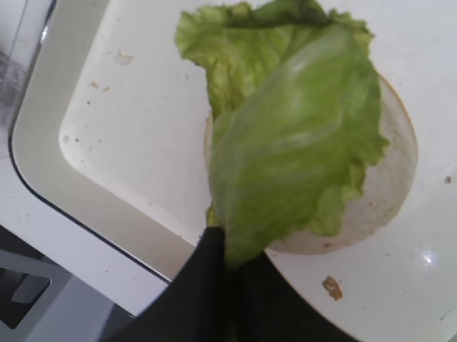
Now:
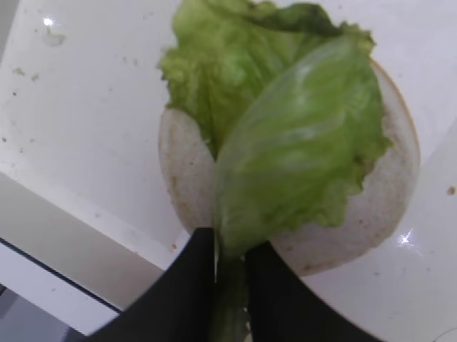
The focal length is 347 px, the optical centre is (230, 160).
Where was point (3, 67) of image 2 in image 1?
[80, 81]
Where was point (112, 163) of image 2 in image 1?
[163, 159]
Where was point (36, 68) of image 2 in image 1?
[107, 82]
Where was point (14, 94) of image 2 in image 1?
[88, 103]
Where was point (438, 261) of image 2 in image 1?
[440, 243]
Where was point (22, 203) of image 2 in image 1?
[89, 192]
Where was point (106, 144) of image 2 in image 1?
[160, 143]
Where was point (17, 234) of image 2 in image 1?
[86, 215]
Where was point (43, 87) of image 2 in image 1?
[112, 97]
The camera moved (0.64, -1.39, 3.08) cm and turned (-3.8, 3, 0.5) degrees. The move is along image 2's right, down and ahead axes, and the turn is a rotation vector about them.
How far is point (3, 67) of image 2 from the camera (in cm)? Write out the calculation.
In image 1: (80, 81)
Lens distortion: small
With the camera's turn undone = (80, 81) rotated by (3.8, -3, -0.5) degrees = (54, 56)
Parallax in x = 54 - 3 = 51 px
Pixels from centre = 54 - 230 = -176 px
Depth = (focal length * move right - pixels from centre * move ahead) / parallax = (347 * 0.64 - (-176) * 3.08) / 51 = (222.08 - (-542.08)) / 51 = 764.16 / 51 = 15.0 cm
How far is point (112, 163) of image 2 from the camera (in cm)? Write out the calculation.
In image 1: (163, 159)
Lens distortion: small
With the camera's turn undone = (163, 159) rotated by (3.8, -3, -0.5) degrees = (144, 136)
Parallax in x = 144 - 112 = 32 px
Pixels from centre = 144 - 230 = -86 px
Depth = (focal length * move right - pixels from centre * move ahead) / parallax = (347 * 0.64 - (-86) * 3.08) / 32 = (222.08 - (-264.88)) / 32 = 486.96 / 32 = 15.2 cm
